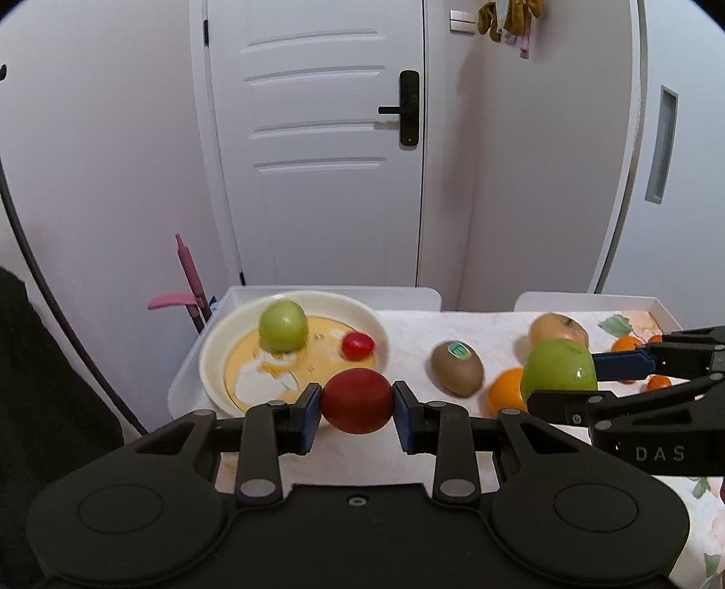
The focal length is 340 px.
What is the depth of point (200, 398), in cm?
31.1
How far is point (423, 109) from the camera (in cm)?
99.6
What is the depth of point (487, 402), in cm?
31.4
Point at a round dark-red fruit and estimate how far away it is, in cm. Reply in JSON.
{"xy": [356, 401], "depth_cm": 13.0}
